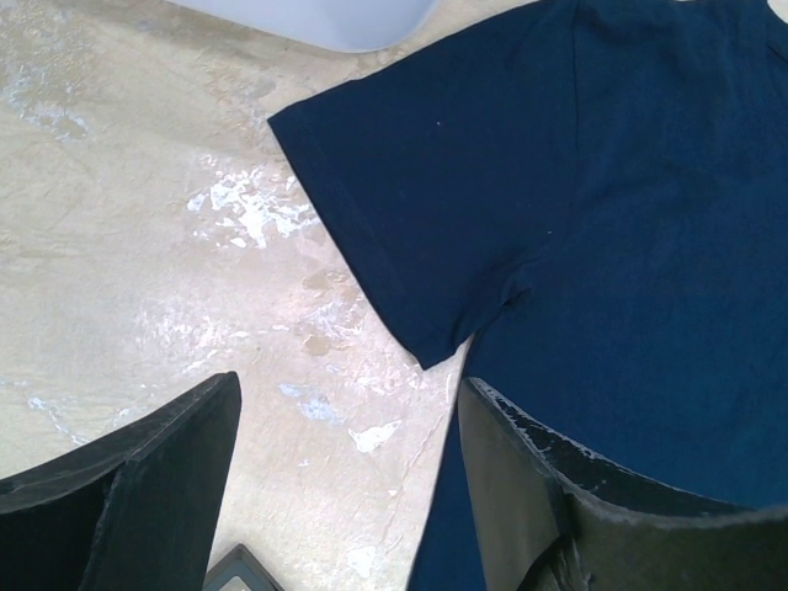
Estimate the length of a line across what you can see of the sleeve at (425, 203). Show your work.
Actual size ≈ 17.1 cm
Endpoints: (339, 247), (574, 129)
Size in the image = √((574 − 339)² + (247 − 129)²) = 263 px
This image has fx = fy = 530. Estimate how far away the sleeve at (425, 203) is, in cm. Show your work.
Depth = focal length × actual size ÷ size in the image = 530 × 17.1 ÷ 263 = 34.5 cm
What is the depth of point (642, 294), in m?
0.34
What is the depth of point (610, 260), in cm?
34.1
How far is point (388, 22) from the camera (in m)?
0.33
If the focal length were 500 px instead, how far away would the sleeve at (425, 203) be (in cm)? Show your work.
Depth = focal length × actual size ÷ size in the image = 500 × 17.1 ÷ 263 = 32.5 cm
